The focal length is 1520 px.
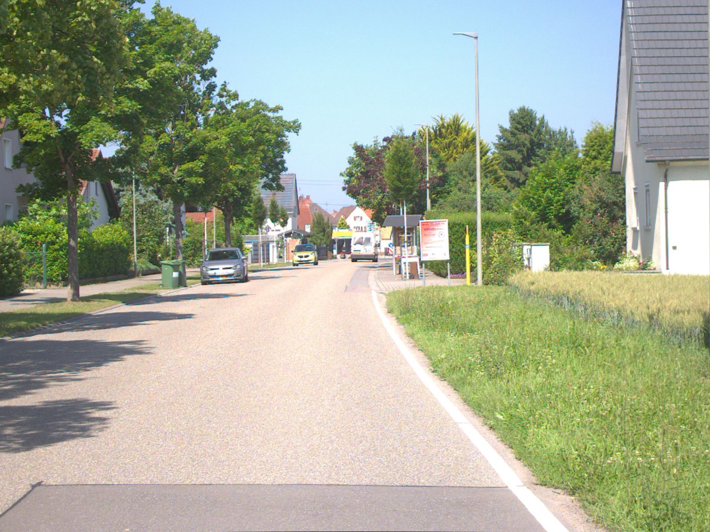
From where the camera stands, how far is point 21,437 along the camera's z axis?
38.6ft

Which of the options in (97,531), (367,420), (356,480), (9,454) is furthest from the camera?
(367,420)

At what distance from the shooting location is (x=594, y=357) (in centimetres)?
1664

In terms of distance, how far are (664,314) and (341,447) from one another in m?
10.9

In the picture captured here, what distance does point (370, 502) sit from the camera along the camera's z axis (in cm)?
893

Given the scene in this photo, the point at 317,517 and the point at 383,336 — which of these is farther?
the point at 383,336

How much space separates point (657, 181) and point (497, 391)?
126 feet

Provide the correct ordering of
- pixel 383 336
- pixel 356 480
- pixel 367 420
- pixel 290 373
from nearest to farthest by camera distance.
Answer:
pixel 356 480
pixel 367 420
pixel 290 373
pixel 383 336

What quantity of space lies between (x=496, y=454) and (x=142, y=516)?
3390mm

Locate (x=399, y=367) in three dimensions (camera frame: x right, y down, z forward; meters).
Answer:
(0.54, 1.22, 18.50)

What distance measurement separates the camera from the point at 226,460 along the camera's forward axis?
415 inches

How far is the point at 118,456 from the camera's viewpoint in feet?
35.0

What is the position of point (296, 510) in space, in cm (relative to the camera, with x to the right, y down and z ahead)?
(-33, 139, 867)

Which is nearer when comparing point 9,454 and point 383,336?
point 9,454

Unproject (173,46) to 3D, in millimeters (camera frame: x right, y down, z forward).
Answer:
(-4758, -5731, 39879)

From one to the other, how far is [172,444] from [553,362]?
6.19 metres

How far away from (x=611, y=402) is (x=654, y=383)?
208 cm

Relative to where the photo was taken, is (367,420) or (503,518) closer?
(503,518)

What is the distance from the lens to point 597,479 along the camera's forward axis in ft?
30.6

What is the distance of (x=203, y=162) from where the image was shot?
204 ft

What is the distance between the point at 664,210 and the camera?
4940 cm

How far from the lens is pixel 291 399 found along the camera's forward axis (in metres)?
14.7

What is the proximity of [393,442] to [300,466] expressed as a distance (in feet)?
4.49
